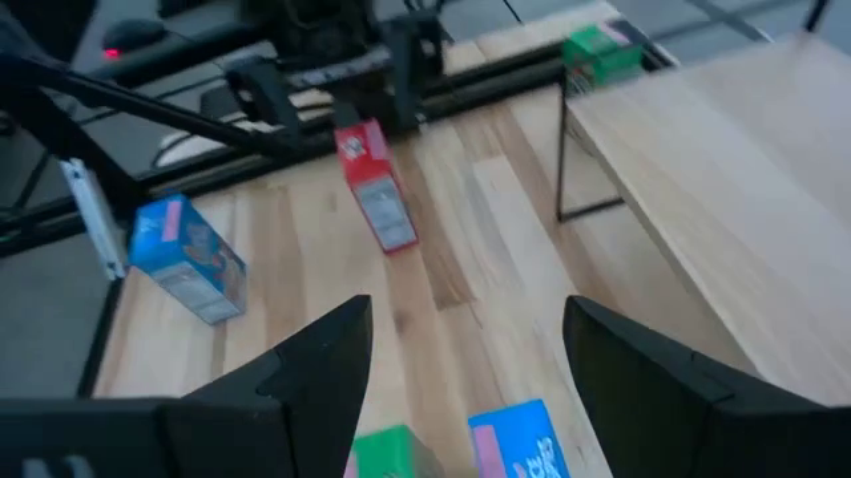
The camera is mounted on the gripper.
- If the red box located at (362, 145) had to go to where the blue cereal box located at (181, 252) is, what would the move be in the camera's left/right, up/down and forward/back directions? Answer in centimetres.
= 15.7 left / 10.1 down / 2.7 back
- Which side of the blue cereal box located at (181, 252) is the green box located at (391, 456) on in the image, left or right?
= right
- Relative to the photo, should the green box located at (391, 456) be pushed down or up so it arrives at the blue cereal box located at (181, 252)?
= up
